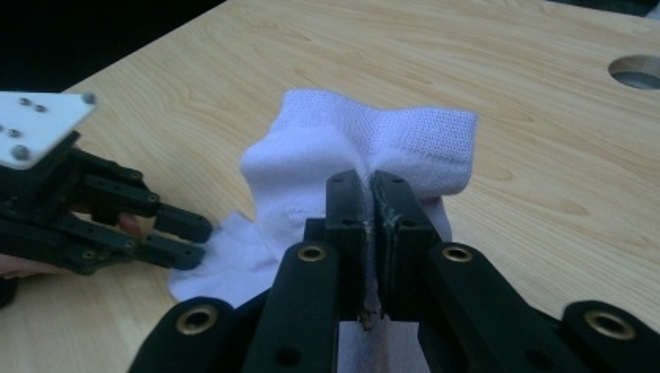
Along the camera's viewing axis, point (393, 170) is 9.8 centimetres out.
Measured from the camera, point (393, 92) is 33.4 centimetres away.
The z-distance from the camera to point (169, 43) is 50.1 centimetres.
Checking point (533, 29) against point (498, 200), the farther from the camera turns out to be point (533, 29).
